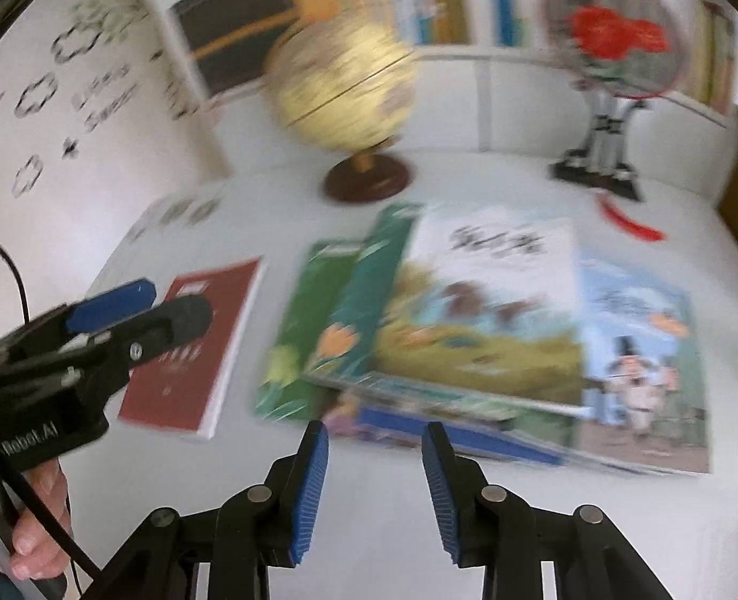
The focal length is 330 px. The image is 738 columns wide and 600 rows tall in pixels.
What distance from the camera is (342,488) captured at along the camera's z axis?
8.67 inches

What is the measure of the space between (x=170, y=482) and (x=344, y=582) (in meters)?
0.194

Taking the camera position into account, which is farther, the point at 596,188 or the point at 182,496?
the point at 596,188

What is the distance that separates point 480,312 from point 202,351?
0.288 metres

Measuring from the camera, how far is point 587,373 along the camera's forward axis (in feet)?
0.681

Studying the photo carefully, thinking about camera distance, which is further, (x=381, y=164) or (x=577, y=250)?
(x=381, y=164)

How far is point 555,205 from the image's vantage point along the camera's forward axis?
38.2cm

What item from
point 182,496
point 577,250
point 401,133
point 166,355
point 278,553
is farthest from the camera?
point 401,133

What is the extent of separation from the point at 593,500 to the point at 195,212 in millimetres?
724

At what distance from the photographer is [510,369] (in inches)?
8.55

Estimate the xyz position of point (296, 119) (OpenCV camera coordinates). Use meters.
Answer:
(-0.082, -0.212, 0.334)

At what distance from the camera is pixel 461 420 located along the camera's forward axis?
0.218 meters

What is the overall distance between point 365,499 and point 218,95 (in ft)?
2.168

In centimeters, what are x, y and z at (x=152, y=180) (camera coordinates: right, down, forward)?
(-118.6, -71.3, 146.1)

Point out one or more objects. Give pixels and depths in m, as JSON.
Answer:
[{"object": "red book", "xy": [193, 353], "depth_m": 0.330}]

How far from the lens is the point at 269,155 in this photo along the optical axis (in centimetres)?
57.9

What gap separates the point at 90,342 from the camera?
69 millimetres

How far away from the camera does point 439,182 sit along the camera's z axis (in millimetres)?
453
